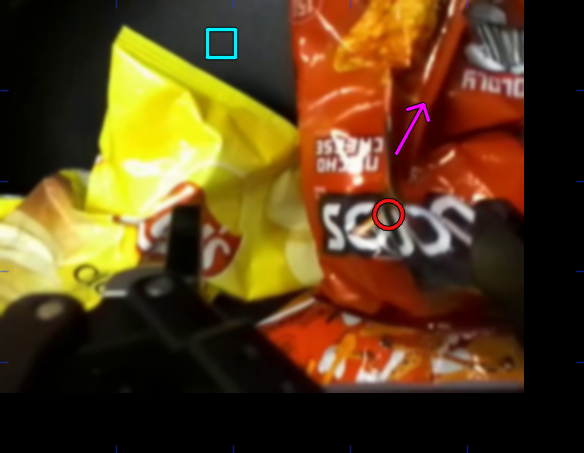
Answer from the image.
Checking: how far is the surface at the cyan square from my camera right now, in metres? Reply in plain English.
The surface at the cyan square sits about 0.261 m away.

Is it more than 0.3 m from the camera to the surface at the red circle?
No.

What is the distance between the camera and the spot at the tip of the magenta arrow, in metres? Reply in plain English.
Its depth is about 0.195 m.

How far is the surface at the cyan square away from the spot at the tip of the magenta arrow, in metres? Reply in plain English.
Estimated: 0.097 m.

